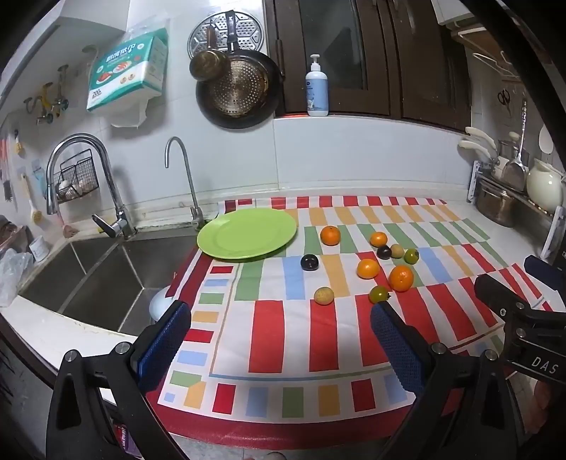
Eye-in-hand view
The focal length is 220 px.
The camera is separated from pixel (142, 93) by 368 millimetres.
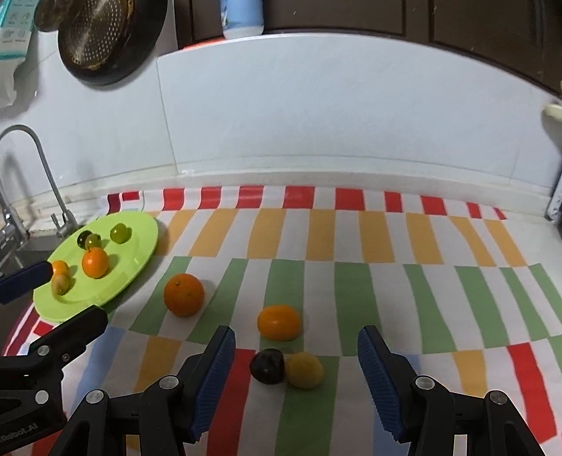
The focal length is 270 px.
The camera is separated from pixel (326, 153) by 387 millimetres.
